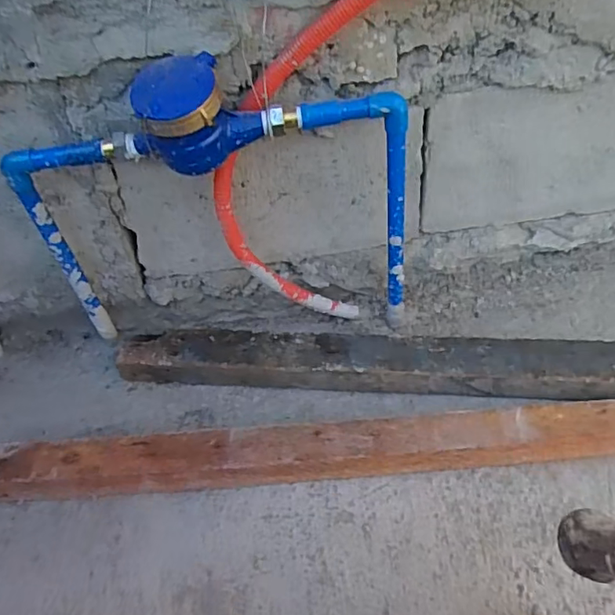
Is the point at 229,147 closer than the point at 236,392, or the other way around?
the point at 229,147

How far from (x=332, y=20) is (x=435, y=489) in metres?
0.502

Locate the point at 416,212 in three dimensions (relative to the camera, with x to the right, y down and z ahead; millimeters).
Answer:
(151, -132, 751)

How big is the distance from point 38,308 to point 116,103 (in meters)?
0.349

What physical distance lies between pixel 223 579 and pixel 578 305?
1.940ft

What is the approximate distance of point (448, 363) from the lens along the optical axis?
67.7 centimetres

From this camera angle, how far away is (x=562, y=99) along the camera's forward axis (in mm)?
643

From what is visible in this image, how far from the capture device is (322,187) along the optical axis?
2.306 feet

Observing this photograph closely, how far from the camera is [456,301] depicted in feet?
2.586

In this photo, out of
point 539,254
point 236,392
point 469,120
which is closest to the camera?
point 469,120

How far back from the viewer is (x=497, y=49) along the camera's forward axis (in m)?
0.598

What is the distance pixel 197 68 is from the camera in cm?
51.3

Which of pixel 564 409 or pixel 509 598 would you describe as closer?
pixel 509 598

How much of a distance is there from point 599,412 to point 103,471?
56.5cm

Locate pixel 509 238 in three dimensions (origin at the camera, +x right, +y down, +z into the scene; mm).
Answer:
(292, -99, 784)

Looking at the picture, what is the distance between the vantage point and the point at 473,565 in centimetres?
55.1

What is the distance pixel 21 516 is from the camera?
2.105 ft

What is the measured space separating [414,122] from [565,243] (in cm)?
30.8

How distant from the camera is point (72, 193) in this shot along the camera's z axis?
66.3 cm

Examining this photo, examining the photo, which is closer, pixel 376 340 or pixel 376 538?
pixel 376 538

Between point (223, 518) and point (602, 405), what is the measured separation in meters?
0.446

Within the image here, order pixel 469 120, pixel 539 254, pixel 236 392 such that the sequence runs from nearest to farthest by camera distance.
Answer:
pixel 469 120 → pixel 236 392 → pixel 539 254

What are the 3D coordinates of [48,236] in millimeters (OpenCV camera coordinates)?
(-308, -84, 643)
